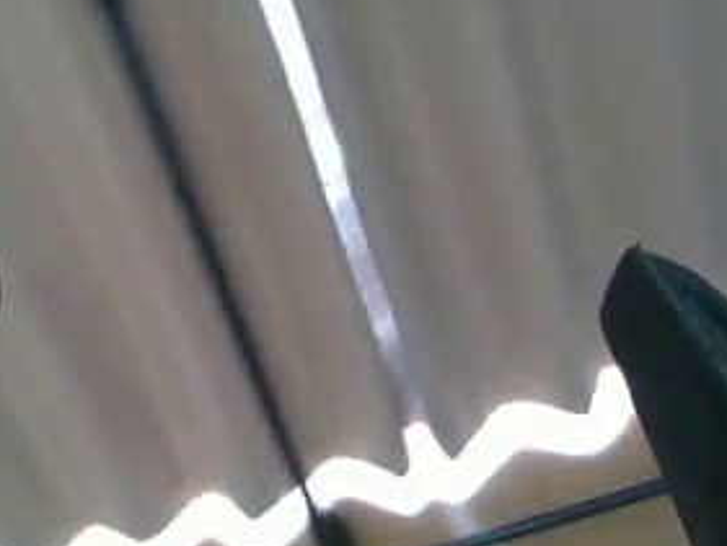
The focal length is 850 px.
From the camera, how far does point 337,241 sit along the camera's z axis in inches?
40.09

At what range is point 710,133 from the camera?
3.345 ft

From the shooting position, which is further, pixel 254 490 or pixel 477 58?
pixel 254 490

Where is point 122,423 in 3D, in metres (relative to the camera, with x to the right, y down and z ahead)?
(-0.324, 0.201, 1.107)

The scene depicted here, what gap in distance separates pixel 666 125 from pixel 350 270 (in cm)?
38.1

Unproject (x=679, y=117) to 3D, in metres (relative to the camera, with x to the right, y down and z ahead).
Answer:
(0.338, -0.168, 1.004)

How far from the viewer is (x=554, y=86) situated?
0.96m

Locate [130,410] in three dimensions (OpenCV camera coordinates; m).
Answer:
(-0.310, 0.181, 1.097)

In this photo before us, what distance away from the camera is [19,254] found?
0.96m

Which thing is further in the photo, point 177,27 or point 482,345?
point 482,345

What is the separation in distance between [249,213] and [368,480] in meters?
0.42

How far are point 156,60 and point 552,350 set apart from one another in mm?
614

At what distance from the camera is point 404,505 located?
111.3 cm

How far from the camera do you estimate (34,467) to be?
1125 millimetres

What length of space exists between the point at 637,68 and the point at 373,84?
28.2 centimetres

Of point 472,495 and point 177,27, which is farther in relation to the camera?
point 472,495

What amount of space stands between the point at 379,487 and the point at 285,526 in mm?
136

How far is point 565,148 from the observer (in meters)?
1.00

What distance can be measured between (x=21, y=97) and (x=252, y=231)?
0.30 m

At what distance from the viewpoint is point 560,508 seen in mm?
1057

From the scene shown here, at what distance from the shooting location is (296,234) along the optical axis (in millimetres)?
1011
